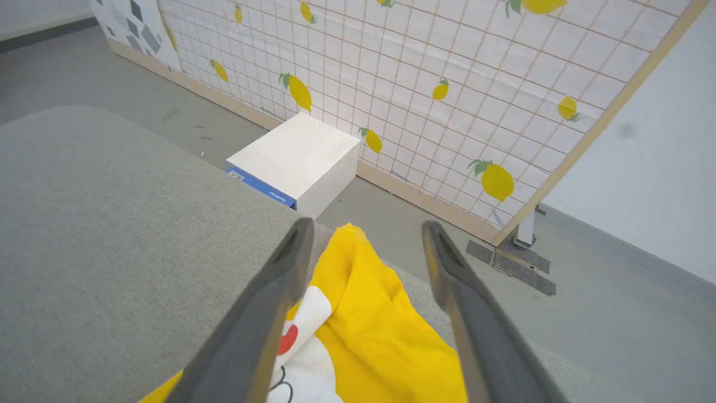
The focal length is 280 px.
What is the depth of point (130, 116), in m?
0.97
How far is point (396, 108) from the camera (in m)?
0.67
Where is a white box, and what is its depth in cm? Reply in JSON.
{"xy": [302, 158], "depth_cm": 70.9}
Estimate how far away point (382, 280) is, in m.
0.28
